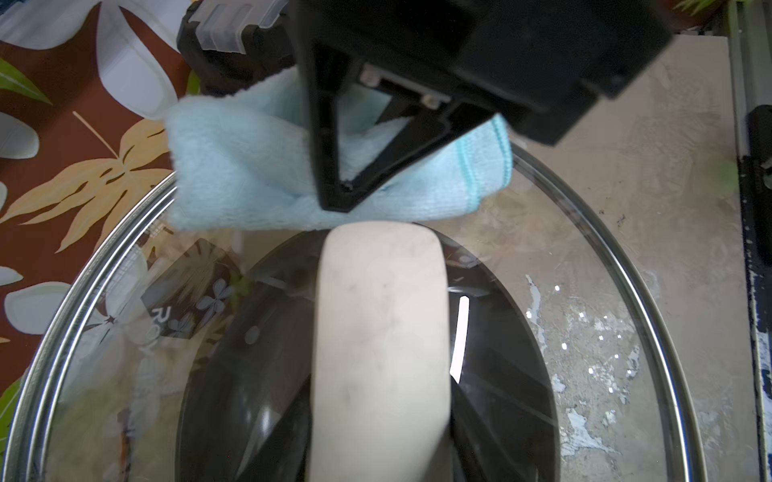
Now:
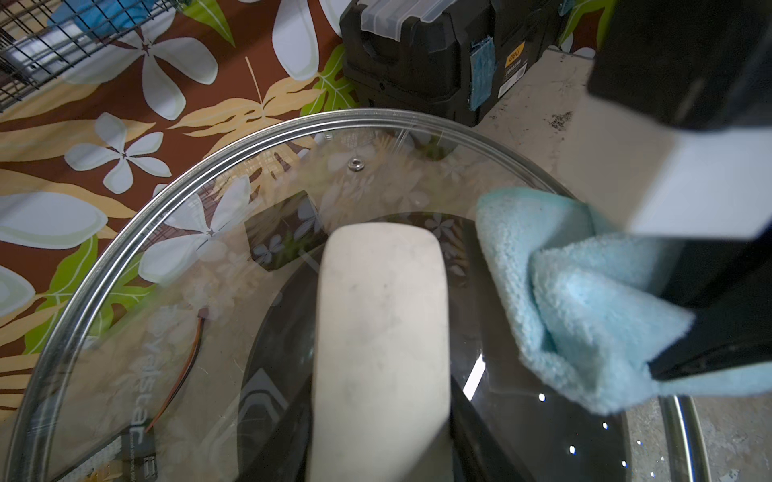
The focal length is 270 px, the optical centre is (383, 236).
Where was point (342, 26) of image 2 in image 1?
[181, 50]
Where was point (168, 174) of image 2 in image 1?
[17, 277]
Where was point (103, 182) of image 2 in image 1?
out of view
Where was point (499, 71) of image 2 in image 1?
hidden
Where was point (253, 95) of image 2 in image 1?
[102, 152]
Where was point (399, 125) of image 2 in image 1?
hidden
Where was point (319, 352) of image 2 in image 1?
moved
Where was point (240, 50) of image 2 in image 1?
[61, 106]
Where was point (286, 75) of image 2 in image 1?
[138, 118]
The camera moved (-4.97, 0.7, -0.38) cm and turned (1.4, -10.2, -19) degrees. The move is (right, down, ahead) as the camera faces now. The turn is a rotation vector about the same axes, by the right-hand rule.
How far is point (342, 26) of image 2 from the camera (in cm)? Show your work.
Same point in image 1: (181, 50)
Lens distortion: small, but non-square pixels can throw off triangulation
Depth: about 38.4 cm
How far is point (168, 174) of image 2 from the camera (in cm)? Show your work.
Same point in image 1: (17, 277)
Lens distortion: small
Without the rotation = (17, 277) rotated by (-1.4, 10.2, 19) degrees = (132, 183)
Parallax in x = 132 - 168 = -36 px
Pixels from centre = 132 - 383 = -251 px
Depth = (focal length * move right - pixels from centre * move ahead) / parallax = (270 * (-4.97) - (-251) * (-0.38)) / (-36) = (-1341.9 - 95.38) / (-36) = -1437.28 / (-36) = 39.9 cm
